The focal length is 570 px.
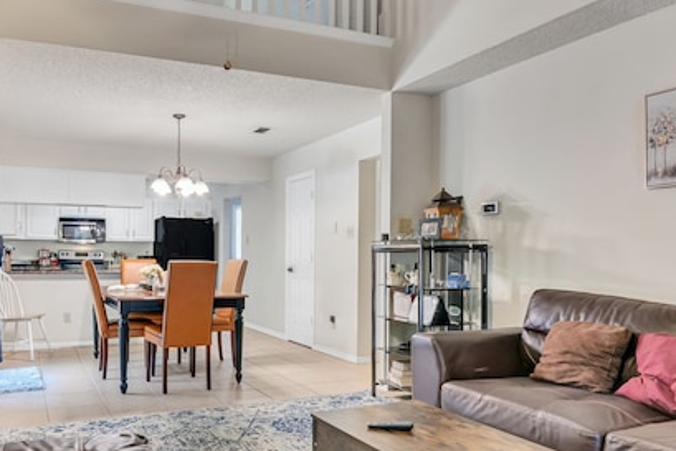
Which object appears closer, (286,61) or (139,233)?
(286,61)

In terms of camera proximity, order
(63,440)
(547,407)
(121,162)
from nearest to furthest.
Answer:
1. (63,440)
2. (547,407)
3. (121,162)

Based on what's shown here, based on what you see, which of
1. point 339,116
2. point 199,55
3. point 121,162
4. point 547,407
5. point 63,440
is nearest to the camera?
point 63,440

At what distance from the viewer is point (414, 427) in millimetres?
2160

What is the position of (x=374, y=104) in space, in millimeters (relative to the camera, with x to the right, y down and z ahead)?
(298, -1035, 5005)

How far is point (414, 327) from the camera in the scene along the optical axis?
464 centimetres

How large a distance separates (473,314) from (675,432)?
215 cm

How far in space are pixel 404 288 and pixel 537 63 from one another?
1838mm

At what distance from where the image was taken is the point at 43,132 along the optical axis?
576 centimetres

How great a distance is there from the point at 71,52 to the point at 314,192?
3.31 m

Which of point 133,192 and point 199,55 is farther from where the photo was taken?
point 133,192

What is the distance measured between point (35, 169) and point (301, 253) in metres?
3.40

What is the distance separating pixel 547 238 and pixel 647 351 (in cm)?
116

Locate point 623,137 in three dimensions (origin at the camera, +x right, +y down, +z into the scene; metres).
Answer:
(1.61, -0.49, 3.42)

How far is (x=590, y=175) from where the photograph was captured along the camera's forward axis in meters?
3.58

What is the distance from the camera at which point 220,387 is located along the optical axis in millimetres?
4394

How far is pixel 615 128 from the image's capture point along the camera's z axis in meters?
3.46

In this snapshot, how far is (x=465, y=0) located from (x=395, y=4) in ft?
2.68

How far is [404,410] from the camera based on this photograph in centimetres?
239

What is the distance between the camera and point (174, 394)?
13.6 feet

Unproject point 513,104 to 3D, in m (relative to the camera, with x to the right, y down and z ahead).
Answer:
(1.19, -0.82, 4.09)

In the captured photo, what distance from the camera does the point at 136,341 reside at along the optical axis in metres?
6.47

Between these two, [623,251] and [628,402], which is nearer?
[628,402]
